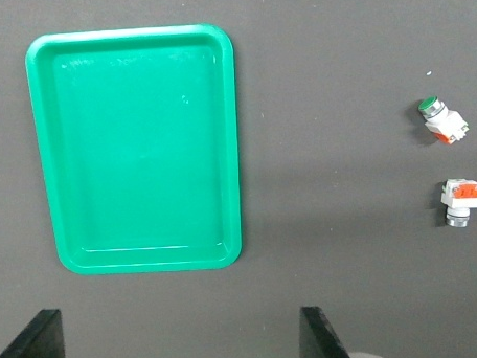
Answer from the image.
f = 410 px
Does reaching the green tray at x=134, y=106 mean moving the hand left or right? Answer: Left.
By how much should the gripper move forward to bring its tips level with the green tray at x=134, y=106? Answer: 40.0cm.
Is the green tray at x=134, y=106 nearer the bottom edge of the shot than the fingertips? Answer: No.
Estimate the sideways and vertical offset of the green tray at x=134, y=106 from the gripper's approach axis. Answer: Left by 9.1cm; up by 13.0cm.
